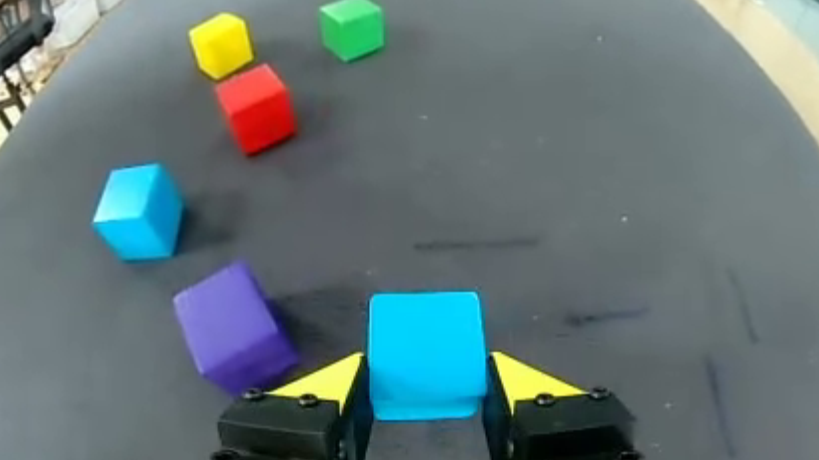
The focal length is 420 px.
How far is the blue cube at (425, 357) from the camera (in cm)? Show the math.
Physical span ≈ 3.1 cm
Edges: (366, 357), (486, 357)
Span in the image = 486 − 366 = 120 px
Depth = focal length × physical span / span in the image = 420 × 3.1 / 120 = 10.8 cm
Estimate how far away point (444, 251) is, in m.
0.172
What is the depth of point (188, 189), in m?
0.184
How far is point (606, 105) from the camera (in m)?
0.240
